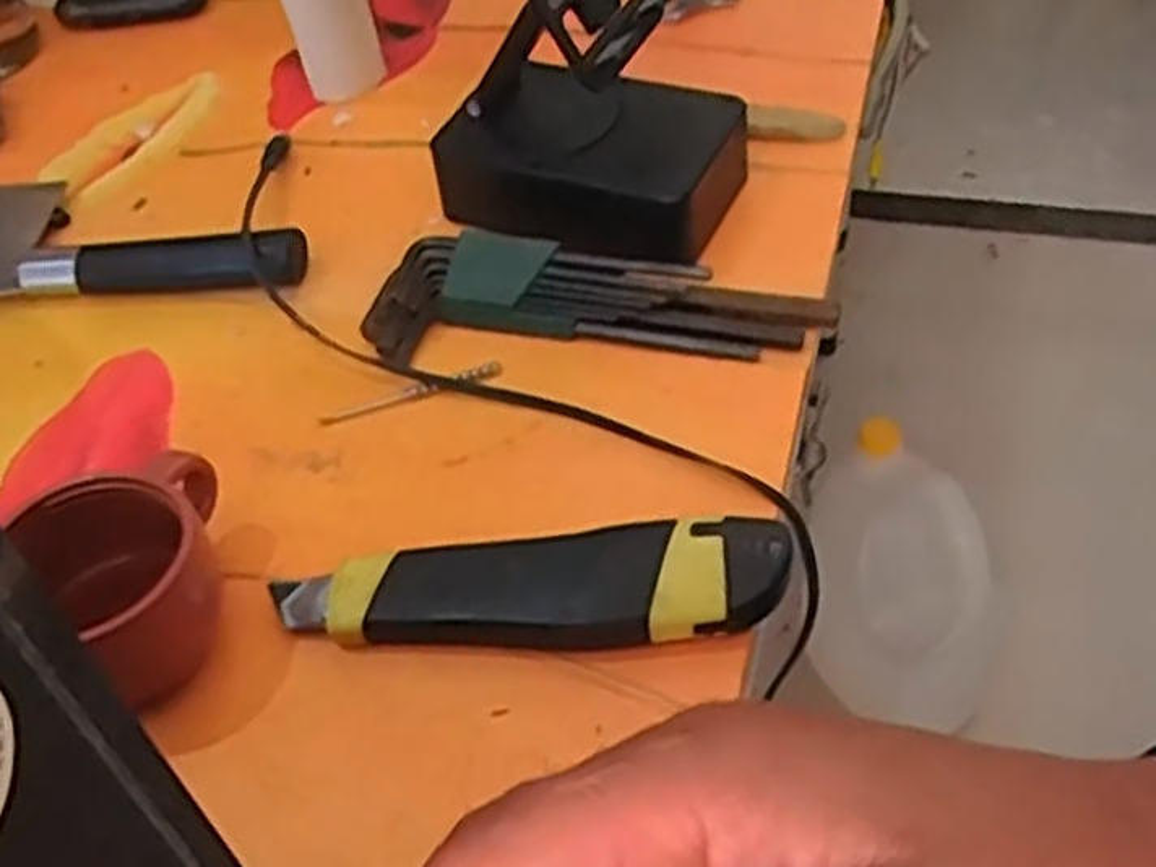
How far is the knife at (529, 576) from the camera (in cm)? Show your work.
Edges: (282, 625), (790, 566)
Actual size across the line of sight ≈ 15.9 cm
Size in pixels = √((790 - 282)² + (625 - 566)²) = 511 px
Focal length ≈ 1160 px
Depth = focal length · actual size / size in pixels = 1160 · 15.9 / 511 = 36.1 cm
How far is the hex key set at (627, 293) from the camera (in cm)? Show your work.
Edges: (363, 316), (838, 310)
Actual size across the line of sight ≈ 18.7 cm
Size in pixels = √((838 - 363)² + (316 - 310)²) = 475 px
Depth = focal length · actual size / size in pixels = 1160 · 18.7 / 475 = 45.7 cm
